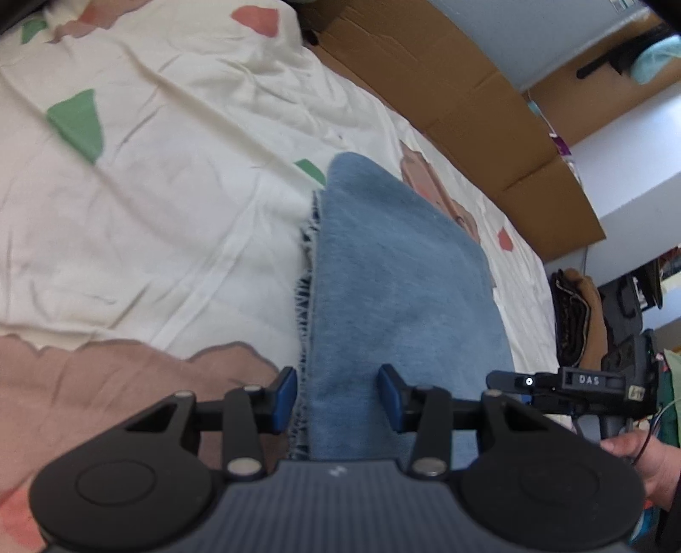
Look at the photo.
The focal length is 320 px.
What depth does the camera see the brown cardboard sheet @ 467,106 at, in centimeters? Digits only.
50.2
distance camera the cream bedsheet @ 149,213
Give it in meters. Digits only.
0.160
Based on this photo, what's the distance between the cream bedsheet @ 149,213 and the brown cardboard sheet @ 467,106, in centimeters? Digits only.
59.4
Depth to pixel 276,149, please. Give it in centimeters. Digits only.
24.7
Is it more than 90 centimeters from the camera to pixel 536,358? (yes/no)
No
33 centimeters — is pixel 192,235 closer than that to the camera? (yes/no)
Yes
